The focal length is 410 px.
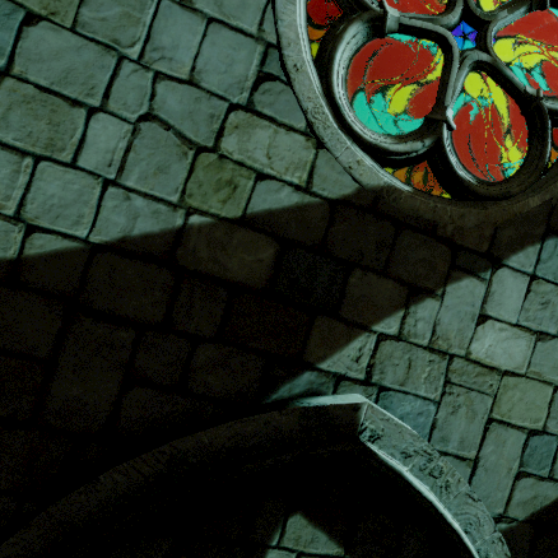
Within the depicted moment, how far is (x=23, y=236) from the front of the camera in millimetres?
2552

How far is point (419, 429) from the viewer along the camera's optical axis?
3.02 metres

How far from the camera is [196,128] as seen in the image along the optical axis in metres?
2.66

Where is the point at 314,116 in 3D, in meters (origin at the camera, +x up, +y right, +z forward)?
(1.11, 0.25, 2.78)

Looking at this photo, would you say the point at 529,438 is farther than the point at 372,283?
Yes

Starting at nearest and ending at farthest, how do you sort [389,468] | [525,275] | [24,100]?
[24,100] → [389,468] → [525,275]

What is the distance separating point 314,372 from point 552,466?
2299 millimetres

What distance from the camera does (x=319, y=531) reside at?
279cm

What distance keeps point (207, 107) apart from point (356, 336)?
1.84 metres

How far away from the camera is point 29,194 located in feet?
8.35

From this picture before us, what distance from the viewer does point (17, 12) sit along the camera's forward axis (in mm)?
2483

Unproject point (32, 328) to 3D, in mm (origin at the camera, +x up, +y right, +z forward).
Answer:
(-293, -1452, 2577)

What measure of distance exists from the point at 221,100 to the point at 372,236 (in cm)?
136

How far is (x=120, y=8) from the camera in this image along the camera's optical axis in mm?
2564

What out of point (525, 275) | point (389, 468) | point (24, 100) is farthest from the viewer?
point (525, 275)

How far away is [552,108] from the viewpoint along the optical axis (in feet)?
10.2

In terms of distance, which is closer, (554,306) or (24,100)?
(24,100)

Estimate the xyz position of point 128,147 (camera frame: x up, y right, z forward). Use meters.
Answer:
(0.81, -0.91, 2.61)

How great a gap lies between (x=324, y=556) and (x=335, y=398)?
3.59ft

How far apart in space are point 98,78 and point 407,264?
2.32 m

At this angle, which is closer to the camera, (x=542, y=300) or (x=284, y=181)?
(x=284, y=181)

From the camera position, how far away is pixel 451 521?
2.79 meters

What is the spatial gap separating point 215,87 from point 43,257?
1.49 m
